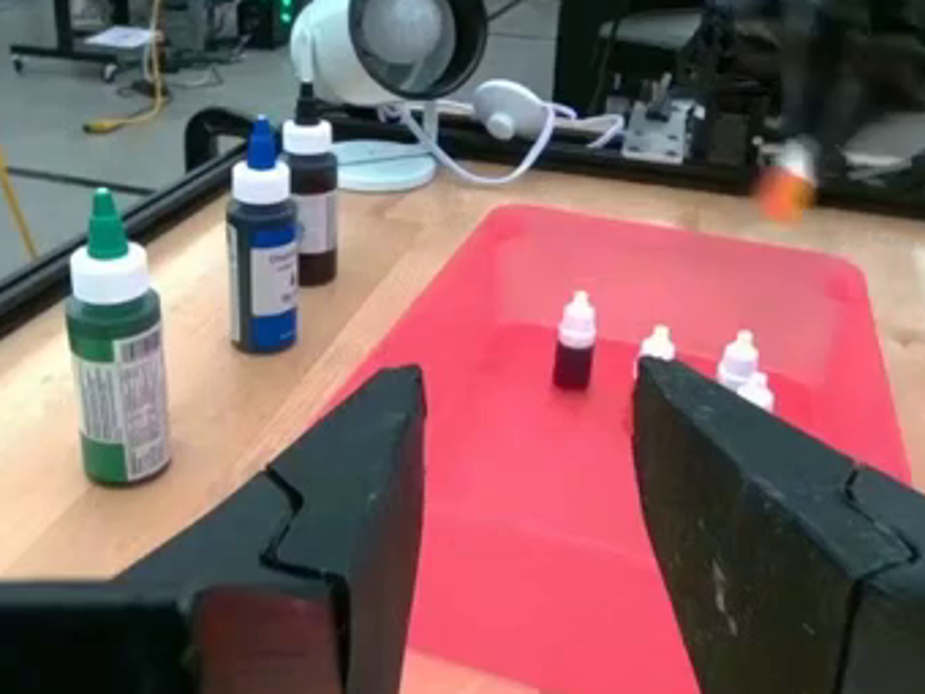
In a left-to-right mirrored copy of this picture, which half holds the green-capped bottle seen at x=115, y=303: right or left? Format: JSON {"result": "right"}
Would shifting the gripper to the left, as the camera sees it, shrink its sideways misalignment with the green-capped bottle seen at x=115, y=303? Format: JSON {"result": "yes"}
